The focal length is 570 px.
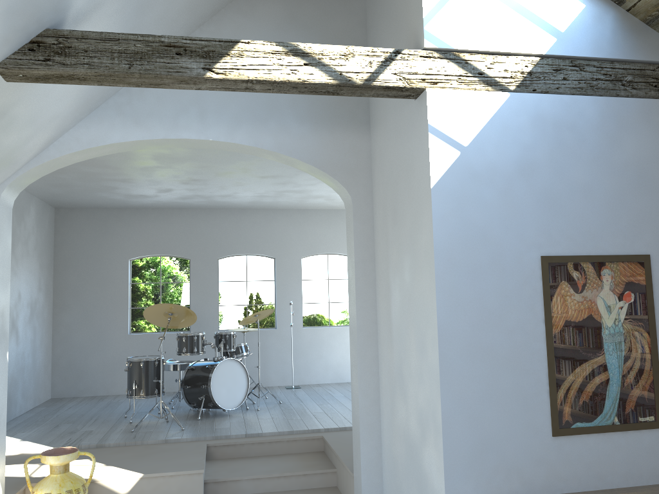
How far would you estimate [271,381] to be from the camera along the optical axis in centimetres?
934

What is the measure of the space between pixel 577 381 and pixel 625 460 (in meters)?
0.55

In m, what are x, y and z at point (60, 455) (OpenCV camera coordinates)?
(-2.02, 1.57, 4.28)

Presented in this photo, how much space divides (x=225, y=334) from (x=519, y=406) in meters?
4.74

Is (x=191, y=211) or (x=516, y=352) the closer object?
(x=516, y=352)

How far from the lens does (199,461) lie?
5.06 m

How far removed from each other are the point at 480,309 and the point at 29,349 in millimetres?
6730

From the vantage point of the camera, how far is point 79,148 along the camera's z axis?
4191 millimetres

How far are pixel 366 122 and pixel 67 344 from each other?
654 centimetres

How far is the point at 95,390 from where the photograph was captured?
8830mm

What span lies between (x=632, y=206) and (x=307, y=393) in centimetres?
590

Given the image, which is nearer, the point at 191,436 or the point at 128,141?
the point at 128,141

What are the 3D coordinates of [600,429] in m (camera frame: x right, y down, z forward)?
(1.59, 1.07, 3.35)

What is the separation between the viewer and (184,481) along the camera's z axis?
188 inches

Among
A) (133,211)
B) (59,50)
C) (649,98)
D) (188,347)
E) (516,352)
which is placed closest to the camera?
(59,50)

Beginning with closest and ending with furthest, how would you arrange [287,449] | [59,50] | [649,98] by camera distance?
1. [59,50]
2. [649,98]
3. [287,449]

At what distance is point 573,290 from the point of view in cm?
341

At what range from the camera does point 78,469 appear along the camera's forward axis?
4.90 meters

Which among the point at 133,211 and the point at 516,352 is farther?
the point at 133,211

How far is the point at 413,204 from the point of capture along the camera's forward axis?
3.62 metres

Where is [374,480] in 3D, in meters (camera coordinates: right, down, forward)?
(0.35, 1.78, 4.35)

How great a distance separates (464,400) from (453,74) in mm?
1918

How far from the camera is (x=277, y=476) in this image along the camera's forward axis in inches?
203
